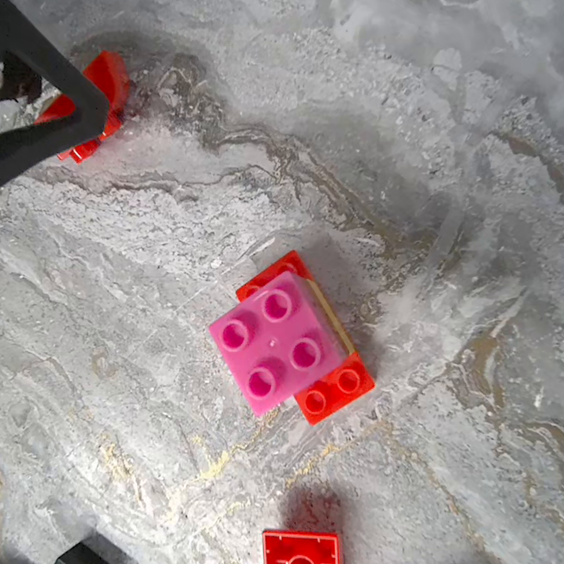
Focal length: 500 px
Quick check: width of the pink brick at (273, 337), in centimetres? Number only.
3.4
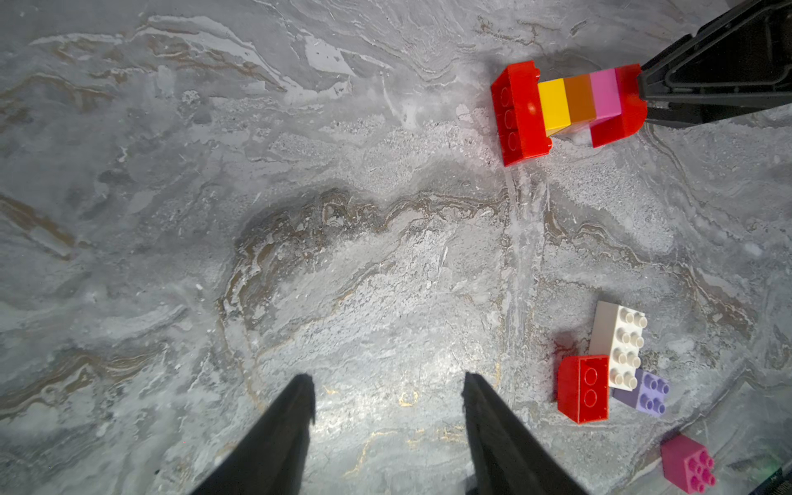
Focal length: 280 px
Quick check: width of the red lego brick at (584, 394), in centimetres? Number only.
3.9
